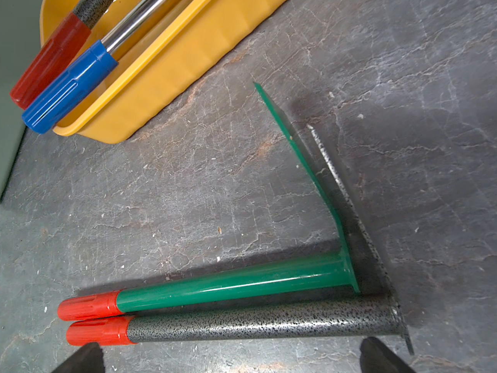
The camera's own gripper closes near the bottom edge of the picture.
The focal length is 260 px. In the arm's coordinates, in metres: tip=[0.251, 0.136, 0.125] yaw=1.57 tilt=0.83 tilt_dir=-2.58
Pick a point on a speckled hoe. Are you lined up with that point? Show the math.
Speckled hoe: pixel (257, 322)
Spot straight below the gripper: (297, 326)
Gap right in the picture ≈ -0.028 m
Gap up in the picture ≈ -0.001 m
Picture right, in the arm's axes = (cos(yaw), sin(yaw)) = (cos(1.57), sin(1.57)) = (0.001, 1.000)
Picture up, in the arm's axes = (-sin(yaw), cos(yaw)) = (-1.000, 0.001)
Move = gap right × picture right + gap up × picture up = -0.028 × (0.001, 1.000) + (-0.001) × (-1.000, 0.001) = (0.001, -0.028) m
New position = tip + move = (0.251, 0.136) + (0.001, -0.028) = (0.252, 0.108) m
Distance to move = √(0.001² + (-0.028)²) = 0.028 m
Lined up (within 0.02 m)? 0.028 ≥ 0.02, so no
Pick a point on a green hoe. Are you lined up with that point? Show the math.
Green hoe: pixel (225, 286)
Spot straight below the gripper: (297, 326)
Gap right in the picture ≈ -0.059 m
Gap up in the picture ≈ 0.021 m
Picture right, in the arm's axes = (cos(yaw), sin(yaw)) = (cos(1.57), sin(1.57)) = (0.001, 1.000)
Picture up, in the arm's axes = (-sin(yaw), cos(yaw)) = (-1.000, 0.001)
Move = gap right × picture right + gap up × picture up = -0.059 × (0.001, 1.000) + 0.021 × (-1.000, 0.001) = (-0.021, -0.059) m
New position = tip + move = (0.251, 0.136) + (-0.021, -0.059) = (0.230, 0.077) m
Distance to move = √((-0.021)² + (-0.059)²) = 0.063 m
Lined up (within 0.02 m)? 0.063 ≥ 0.02, so no
